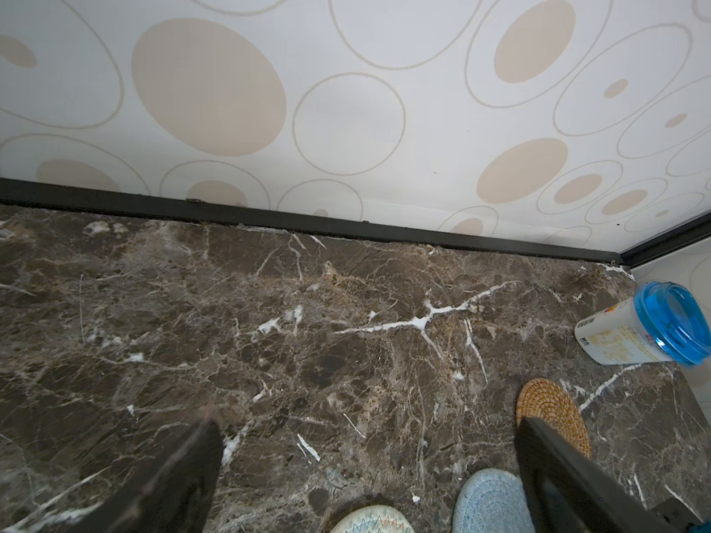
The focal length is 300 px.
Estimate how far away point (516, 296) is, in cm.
41.4
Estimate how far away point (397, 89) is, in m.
0.25
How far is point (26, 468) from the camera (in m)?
0.18
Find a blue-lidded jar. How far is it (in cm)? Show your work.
Pixel: (653, 328)
Opposite edges: (644, 283), (644, 362)
Size in the image = 362 − 283 = 79 px
Actual size ≈ 9.1 cm
Depth = focal length × actual size / size in the image = 300 × 9.1 / 79 = 34.6 cm
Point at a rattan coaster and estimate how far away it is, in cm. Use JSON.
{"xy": [546, 402], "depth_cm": 35.2}
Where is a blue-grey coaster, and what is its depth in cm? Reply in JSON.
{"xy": [490, 509], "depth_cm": 27.3}
